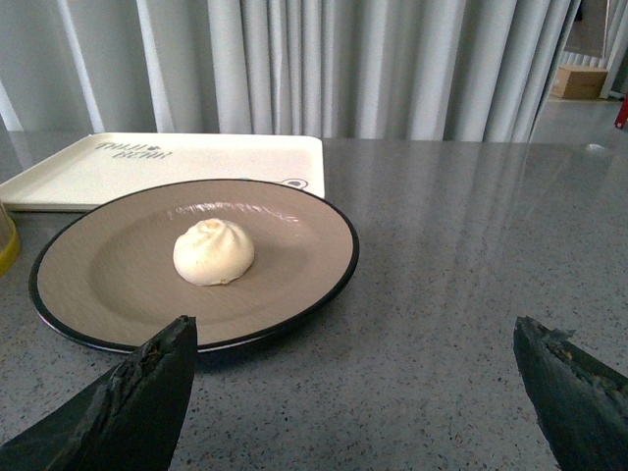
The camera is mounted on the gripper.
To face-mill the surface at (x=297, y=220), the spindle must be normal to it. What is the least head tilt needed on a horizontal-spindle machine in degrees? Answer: 59
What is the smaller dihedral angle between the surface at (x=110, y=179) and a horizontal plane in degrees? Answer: 0
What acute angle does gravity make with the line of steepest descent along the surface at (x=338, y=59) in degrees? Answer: 4
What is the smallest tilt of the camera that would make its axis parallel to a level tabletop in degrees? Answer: 29
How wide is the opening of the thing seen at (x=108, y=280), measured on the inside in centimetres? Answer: 20.3
